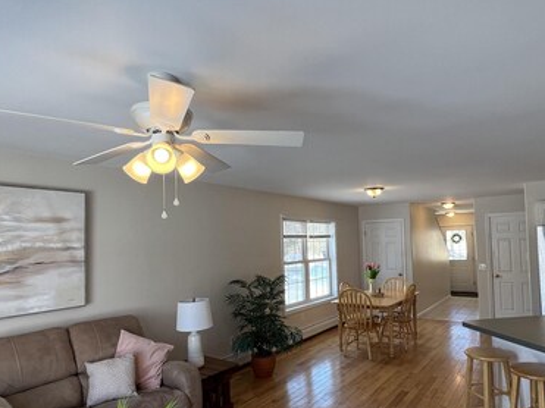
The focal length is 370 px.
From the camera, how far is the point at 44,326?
9.66 feet

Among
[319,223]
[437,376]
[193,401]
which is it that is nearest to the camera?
[193,401]

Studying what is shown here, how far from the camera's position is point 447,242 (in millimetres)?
9602

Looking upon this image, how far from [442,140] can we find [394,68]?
53.2 inches

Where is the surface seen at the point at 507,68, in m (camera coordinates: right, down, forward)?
(1.07, -0.61, 1.65)

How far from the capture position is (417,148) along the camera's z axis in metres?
2.99

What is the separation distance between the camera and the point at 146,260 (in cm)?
371

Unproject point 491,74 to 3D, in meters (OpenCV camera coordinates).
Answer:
(1.02, -0.60, 1.70)

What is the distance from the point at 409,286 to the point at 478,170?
2.02m

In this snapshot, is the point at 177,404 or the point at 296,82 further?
the point at 177,404

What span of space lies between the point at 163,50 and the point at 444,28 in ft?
3.48

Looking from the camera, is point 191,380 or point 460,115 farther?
point 191,380

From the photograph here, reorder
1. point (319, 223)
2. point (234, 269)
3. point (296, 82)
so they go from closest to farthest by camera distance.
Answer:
point (296, 82) < point (234, 269) < point (319, 223)

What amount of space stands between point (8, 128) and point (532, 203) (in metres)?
5.59

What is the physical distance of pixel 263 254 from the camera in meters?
5.20

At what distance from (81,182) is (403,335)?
177 inches

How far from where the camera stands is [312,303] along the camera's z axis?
5.99 meters

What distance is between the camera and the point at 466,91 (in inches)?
74.5

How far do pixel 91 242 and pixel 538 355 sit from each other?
12.0 feet

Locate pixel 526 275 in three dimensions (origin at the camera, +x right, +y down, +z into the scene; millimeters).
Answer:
(4165, 1183, 5684)

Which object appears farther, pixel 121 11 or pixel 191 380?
pixel 191 380

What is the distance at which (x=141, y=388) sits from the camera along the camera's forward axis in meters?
2.81

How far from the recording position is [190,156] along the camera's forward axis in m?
1.80
